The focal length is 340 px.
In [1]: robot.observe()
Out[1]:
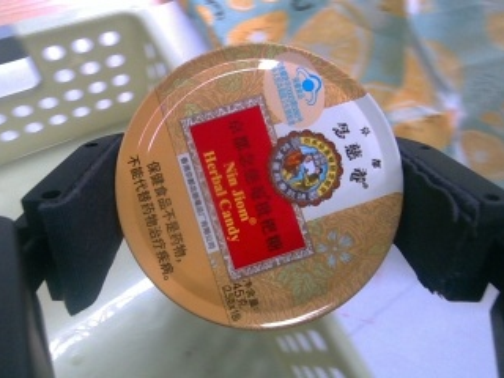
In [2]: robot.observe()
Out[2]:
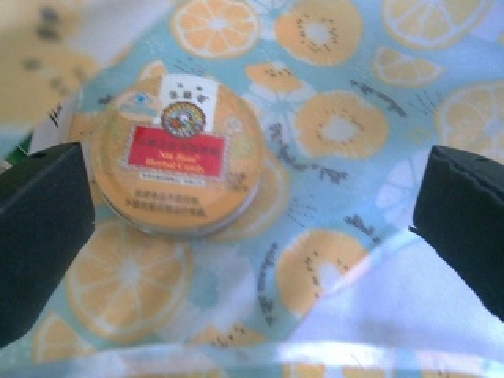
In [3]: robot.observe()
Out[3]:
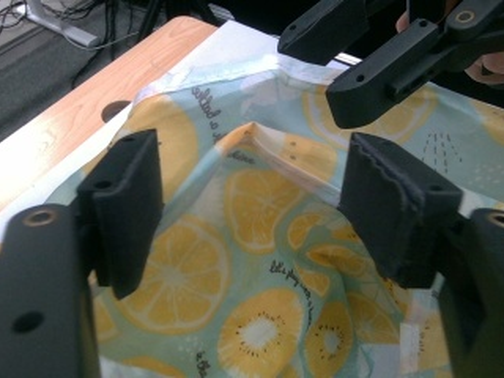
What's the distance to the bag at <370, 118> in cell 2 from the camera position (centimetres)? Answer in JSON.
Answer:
{"result_cm": 17.6}
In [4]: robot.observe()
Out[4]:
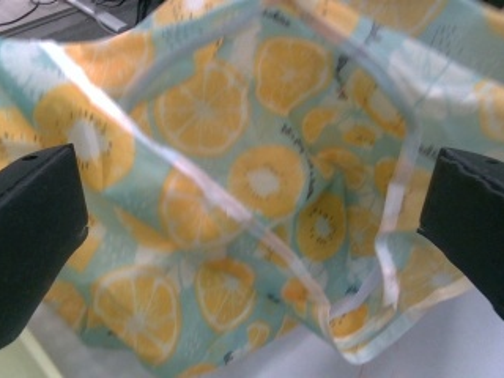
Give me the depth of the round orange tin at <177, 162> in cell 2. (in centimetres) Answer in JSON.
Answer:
{"result_cm": 13.6}
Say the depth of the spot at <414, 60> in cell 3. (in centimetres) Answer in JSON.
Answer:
{"result_cm": 15.9}
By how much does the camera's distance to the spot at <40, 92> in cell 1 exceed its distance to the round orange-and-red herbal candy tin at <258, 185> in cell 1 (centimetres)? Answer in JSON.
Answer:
{"result_cm": 11.3}
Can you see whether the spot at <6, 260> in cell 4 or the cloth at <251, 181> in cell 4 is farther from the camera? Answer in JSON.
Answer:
{"result": "cloth at <251, 181> in cell 4"}
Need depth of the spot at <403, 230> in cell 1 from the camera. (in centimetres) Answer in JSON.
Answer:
{"result_cm": 8.8}
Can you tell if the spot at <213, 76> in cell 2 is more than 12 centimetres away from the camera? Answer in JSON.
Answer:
{"result": true}
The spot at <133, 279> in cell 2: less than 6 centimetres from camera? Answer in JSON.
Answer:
{"result": false}
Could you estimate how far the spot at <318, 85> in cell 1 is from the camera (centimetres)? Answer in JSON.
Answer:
{"result_cm": 7.9}
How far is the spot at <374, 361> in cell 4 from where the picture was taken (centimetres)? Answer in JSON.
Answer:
{"result_cm": 26.9}
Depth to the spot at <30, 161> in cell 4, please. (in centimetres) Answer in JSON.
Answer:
{"result_cm": 7.0}
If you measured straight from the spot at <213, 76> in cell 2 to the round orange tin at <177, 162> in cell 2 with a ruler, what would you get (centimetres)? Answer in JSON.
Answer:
{"result_cm": 6.6}
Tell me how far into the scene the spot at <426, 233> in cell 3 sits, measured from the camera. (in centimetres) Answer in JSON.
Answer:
{"result_cm": 8.0}
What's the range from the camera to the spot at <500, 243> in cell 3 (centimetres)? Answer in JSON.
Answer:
{"result_cm": 6.8}
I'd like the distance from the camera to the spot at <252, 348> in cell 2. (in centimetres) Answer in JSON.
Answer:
{"result_cm": 13.4}
